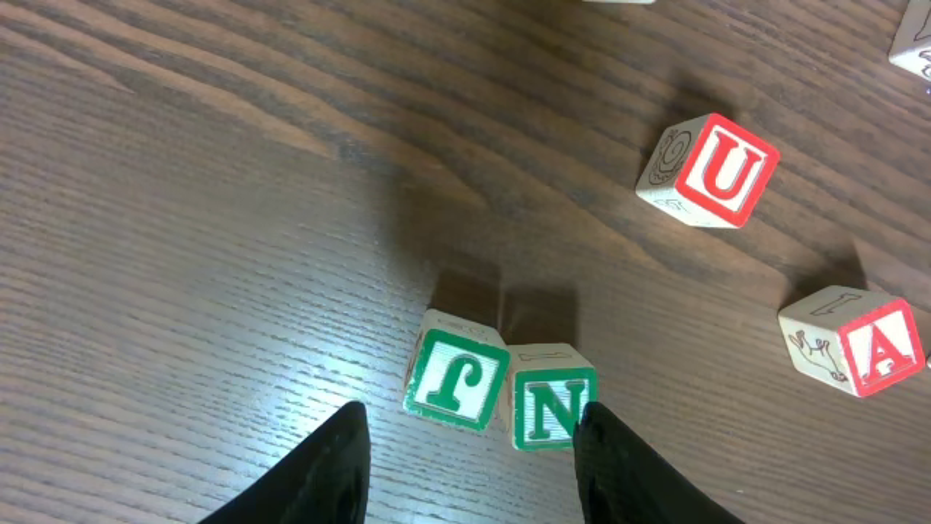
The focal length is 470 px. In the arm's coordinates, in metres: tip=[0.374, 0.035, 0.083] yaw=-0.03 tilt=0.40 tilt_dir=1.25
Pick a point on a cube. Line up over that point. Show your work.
Cube: pixel (457, 368)
Going straight down, the gripper lands at: (442, 351)
Gap right in the picture ≈ 0.005 m
Gap up in the picture ≈ -0.006 m
Picture right, in the arm's axes = (cos(yaw), sin(yaw)) = (cos(-0.03), sin(-0.03)) = (1.000, -0.030)
Picture up, in the arm's axes = (-sin(yaw), cos(yaw)) = (0.030, 1.000)
Move = gap right · picture right + gap up · picture up = 0.005 · (1.000, -0.030) + (-0.006) · (0.030, 1.000) = (0.005, -0.006) m
Target = tip + move = (0.374, 0.035) + (0.005, -0.006) = (0.379, 0.029) m
Length of the move = √(0.005² + (-0.006)²) = 0.008 m
Lined up already (within 0.02 m)? 0.008 < 0.02, so yes
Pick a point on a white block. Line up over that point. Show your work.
White block: pixel (906, 51)
Going straight down, the gripper lands at: (442, 351)
Gap right in the picture ≈ 0.187 m
Gap up in the picture ≈ 0.114 m
Picture right, in the arm's axes = (cos(yaw), sin(yaw)) = (cos(-0.03), sin(-0.03)) = (1.000, -0.030)
Picture up, in the arm's axes = (-sin(yaw), cos(yaw)) = (0.030, 1.000)
Move = gap right · picture right + gap up · picture up = 0.187 · (1.000, -0.030) + 0.114 · (0.030, 1.000) = (0.190, 0.108) m
Target = tip + move = (0.374, 0.035) + (0.190, 0.108) = (0.564, 0.143) m
Length of the move = √(0.190² + 0.108²) = 0.219 m
Lined up already (within 0.02 m)? 0.219 ≥ 0.02, so no
